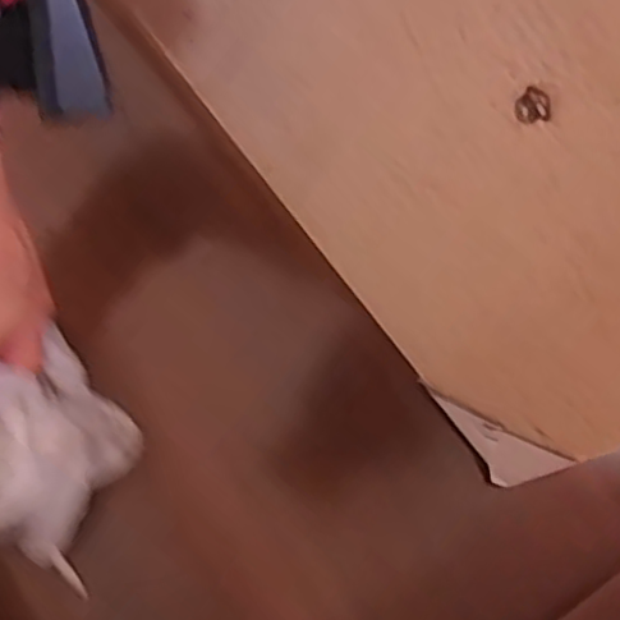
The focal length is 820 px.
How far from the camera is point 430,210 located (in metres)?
0.34

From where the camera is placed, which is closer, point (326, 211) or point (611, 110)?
point (611, 110)

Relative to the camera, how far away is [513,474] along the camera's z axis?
1.354ft

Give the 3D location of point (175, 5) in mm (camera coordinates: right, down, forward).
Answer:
(-69, -157, 425)

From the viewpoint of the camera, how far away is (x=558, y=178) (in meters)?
0.28

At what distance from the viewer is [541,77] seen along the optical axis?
0.863ft

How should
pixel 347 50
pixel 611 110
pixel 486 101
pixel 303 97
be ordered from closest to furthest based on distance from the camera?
pixel 611 110
pixel 486 101
pixel 347 50
pixel 303 97

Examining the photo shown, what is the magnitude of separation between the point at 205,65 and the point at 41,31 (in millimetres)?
102

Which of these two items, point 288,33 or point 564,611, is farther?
point 564,611

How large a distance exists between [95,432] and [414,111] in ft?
0.79

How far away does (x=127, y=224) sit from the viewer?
616mm

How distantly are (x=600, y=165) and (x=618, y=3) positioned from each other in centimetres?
5.5

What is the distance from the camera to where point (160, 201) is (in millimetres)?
621

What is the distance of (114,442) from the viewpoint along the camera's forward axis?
17.04 inches

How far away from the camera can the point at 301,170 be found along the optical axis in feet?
1.32

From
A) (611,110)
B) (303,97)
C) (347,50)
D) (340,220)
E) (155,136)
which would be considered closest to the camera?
(611,110)

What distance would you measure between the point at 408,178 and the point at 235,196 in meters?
0.31

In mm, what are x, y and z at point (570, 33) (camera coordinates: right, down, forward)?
(79, -84, 244)

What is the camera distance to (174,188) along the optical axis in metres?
0.62

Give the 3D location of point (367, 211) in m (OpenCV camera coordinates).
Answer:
(0.027, -0.046, 0.379)

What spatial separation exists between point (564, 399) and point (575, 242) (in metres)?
0.09

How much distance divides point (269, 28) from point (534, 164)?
0.457 ft
